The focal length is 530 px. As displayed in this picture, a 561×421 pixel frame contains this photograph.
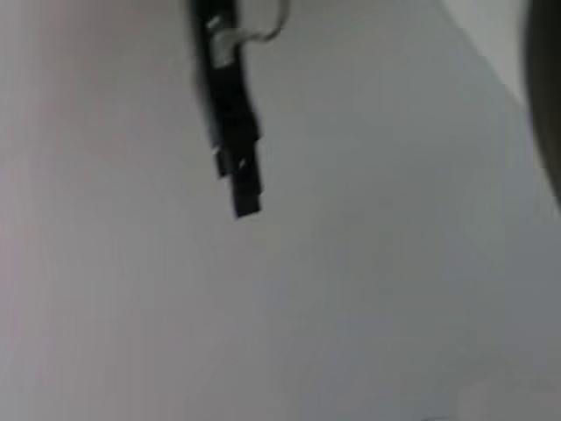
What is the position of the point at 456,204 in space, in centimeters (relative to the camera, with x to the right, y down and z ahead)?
(12.0, -0.5, 35.4)

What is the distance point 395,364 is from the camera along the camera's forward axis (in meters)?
0.366

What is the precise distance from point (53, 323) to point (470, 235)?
285 millimetres

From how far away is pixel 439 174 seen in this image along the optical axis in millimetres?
353

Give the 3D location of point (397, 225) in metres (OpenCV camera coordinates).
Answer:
(0.082, 0.009, 0.356)

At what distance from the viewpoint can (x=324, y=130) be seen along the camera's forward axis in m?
0.352

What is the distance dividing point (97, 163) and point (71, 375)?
0.145 metres

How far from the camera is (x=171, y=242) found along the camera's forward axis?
358 millimetres

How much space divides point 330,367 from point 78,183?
21.0 cm

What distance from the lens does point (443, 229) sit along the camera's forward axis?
35.6cm

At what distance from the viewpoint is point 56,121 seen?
35.4 cm

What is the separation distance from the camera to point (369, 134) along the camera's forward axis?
0.352 metres

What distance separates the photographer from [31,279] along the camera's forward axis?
0.360 meters

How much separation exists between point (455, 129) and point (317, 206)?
4.03 inches

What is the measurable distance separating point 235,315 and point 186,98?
0.148 m

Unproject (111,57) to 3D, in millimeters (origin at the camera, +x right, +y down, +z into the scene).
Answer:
(-106, -102, 352)

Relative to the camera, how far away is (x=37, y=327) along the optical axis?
36.2 cm

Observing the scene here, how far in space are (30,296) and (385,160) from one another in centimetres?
25.3
